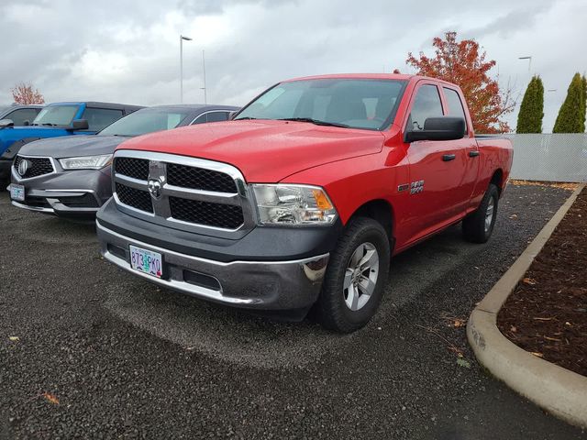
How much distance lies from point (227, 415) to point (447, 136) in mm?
2393

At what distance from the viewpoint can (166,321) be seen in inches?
119

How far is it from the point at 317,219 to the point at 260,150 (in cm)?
51

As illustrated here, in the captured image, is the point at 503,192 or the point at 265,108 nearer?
the point at 265,108

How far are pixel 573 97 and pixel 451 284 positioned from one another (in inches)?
609

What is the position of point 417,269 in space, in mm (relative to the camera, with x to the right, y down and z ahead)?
(1243, 500, 4340)

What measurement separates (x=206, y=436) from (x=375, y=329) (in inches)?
57.2

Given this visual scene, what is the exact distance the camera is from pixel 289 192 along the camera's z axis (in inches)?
93.1

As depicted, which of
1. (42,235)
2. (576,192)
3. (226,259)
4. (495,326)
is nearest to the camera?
(226,259)

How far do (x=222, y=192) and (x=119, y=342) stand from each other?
1199 millimetres

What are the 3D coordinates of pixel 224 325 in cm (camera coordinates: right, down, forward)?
(-48, 73, 299)

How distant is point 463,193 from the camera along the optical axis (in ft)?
14.4

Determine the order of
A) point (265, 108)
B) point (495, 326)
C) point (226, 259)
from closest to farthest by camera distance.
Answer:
point (226, 259) < point (495, 326) < point (265, 108)

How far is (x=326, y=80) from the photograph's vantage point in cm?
396

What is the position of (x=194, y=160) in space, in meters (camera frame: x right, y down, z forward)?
(-0.56, -0.34, 2.46)

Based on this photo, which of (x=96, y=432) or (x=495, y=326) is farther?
(x=495, y=326)

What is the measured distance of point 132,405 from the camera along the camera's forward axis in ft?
7.04

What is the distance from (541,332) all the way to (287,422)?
1778 millimetres

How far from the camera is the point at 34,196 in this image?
16.0 feet

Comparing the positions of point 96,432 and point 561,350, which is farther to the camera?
point 561,350

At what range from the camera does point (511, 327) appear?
9.34 ft

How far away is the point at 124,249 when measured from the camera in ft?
9.34

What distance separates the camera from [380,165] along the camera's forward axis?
2893 mm
